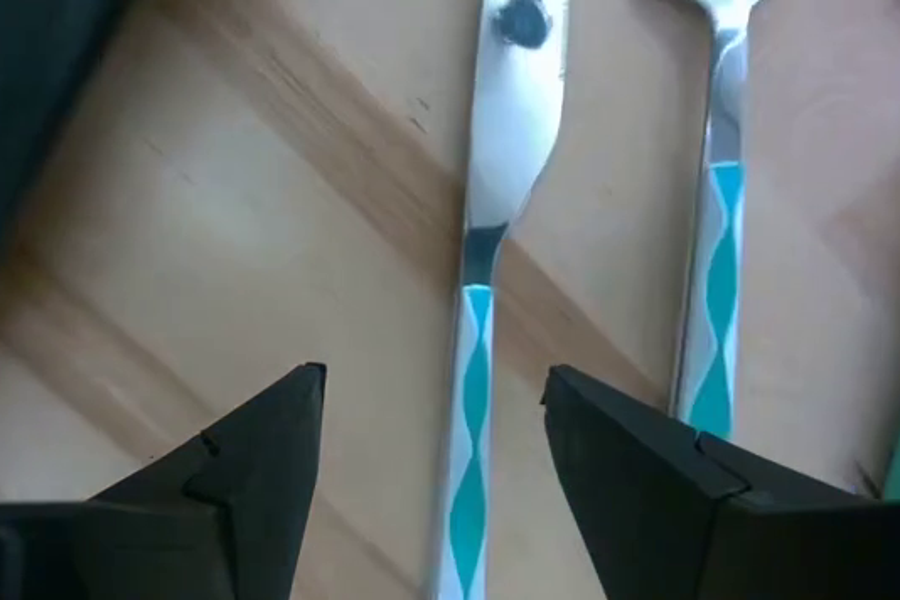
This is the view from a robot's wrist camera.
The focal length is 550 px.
<question>Which way should the teal-and-white handle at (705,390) slide to reach the nearer side edge of the photo, left or right?</question>
<answer>right</answer>
<question>If the gripper is at the image centre, which way, left or right, must it move in the image to get away from the teal-and-white handle?</question>
<answer>left</answer>
